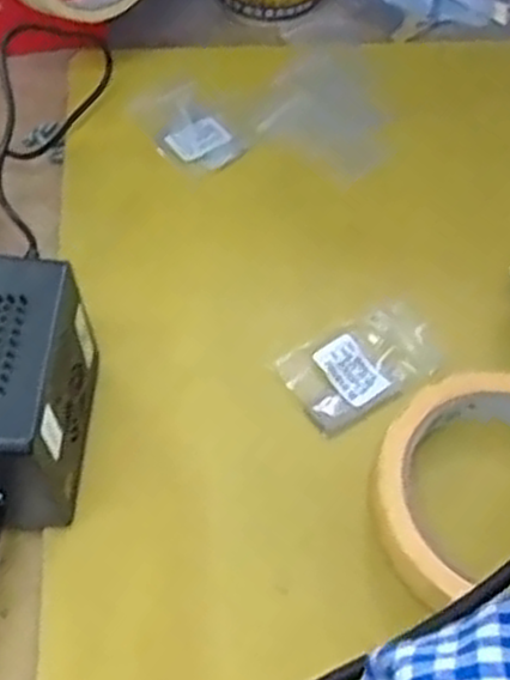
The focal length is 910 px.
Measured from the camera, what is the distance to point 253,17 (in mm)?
509

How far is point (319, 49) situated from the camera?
48.7cm

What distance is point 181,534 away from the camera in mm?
359

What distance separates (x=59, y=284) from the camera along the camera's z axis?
326mm

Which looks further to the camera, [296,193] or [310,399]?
[296,193]

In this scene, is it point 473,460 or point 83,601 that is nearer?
point 83,601

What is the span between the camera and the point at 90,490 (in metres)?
0.362

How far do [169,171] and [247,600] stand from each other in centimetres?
20.5

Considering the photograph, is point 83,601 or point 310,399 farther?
point 310,399

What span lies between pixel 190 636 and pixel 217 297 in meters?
0.141

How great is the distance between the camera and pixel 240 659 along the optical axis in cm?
34.8

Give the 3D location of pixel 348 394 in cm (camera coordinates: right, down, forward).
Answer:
(3.9, 2.2, 38.8)

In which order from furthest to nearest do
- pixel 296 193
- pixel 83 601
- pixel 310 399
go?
pixel 296 193, pixel 310 399, pixel 83 601

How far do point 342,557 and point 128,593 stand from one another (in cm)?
8.2

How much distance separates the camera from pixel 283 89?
465 mm

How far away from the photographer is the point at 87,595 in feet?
1.141

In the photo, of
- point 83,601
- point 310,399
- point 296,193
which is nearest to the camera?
point 83,601

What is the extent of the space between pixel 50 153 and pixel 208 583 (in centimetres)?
23.0

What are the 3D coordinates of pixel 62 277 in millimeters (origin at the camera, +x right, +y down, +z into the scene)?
(-70, -23, 329)

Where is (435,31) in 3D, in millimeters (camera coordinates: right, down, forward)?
(104, -179, 519)

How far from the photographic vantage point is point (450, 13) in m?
0.526

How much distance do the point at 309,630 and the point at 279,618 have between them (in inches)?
0.46
